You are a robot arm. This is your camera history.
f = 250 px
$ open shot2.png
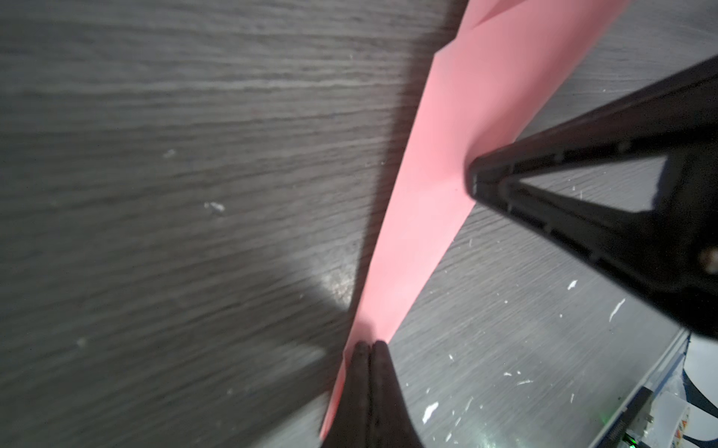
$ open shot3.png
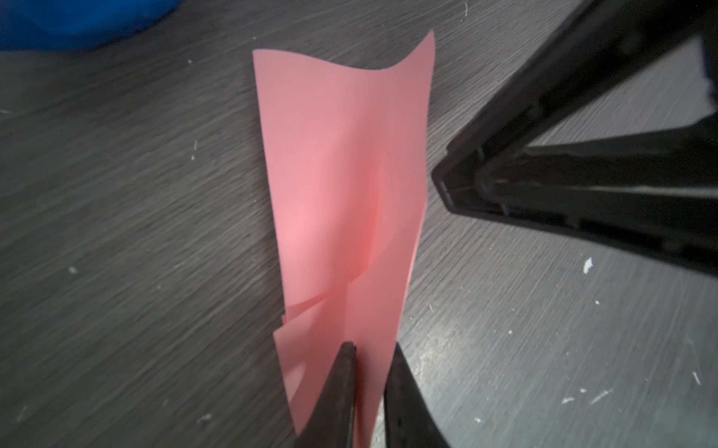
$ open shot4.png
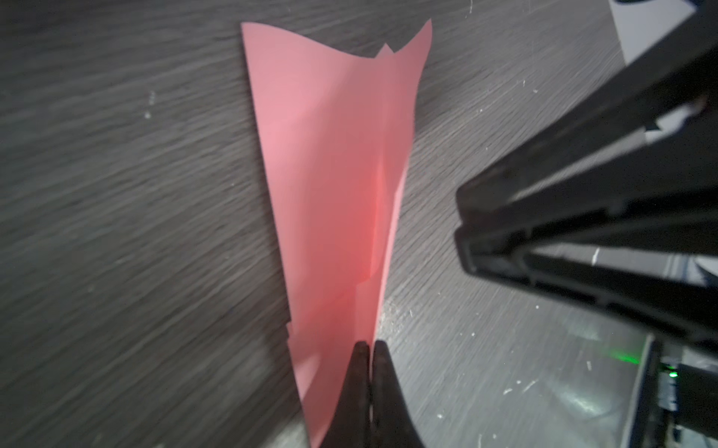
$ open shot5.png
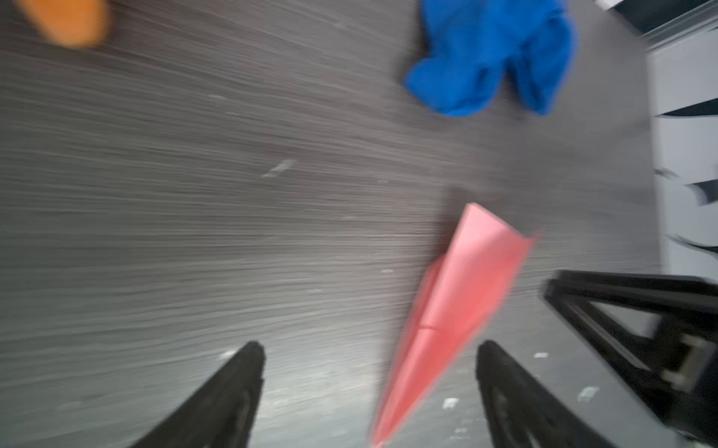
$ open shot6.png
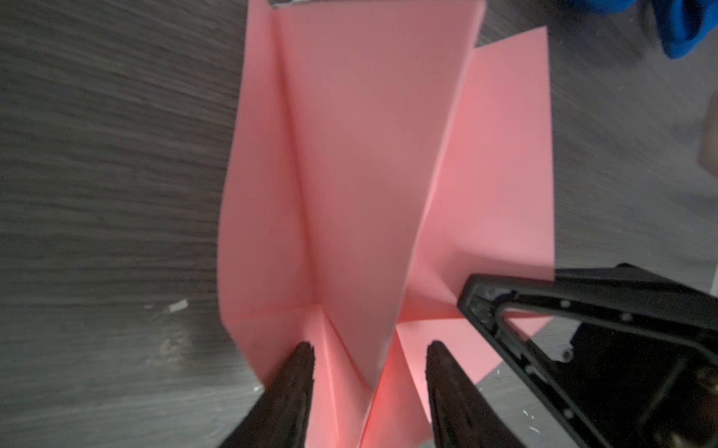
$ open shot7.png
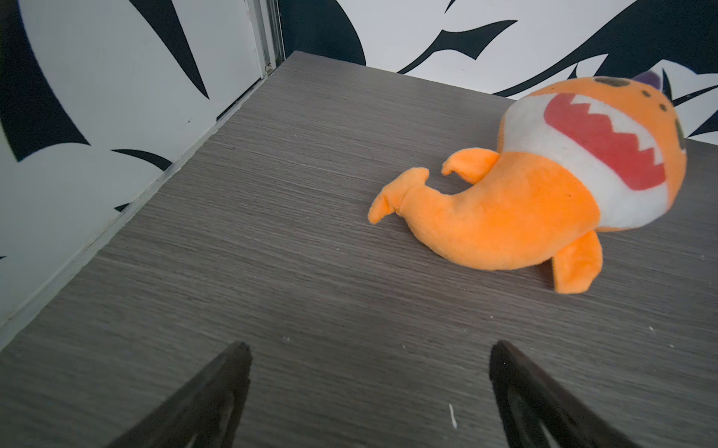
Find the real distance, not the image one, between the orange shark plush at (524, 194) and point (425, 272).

approx. 0.082 metres

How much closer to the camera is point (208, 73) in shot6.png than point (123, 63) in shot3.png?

0.024 metres

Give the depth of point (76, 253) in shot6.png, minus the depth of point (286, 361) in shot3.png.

-0.026 metres

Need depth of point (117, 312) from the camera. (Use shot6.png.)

approx. 0.085 metres

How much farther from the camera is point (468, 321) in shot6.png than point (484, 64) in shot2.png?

0.023 metres

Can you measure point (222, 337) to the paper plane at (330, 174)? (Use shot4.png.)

approx. 0.071 metres

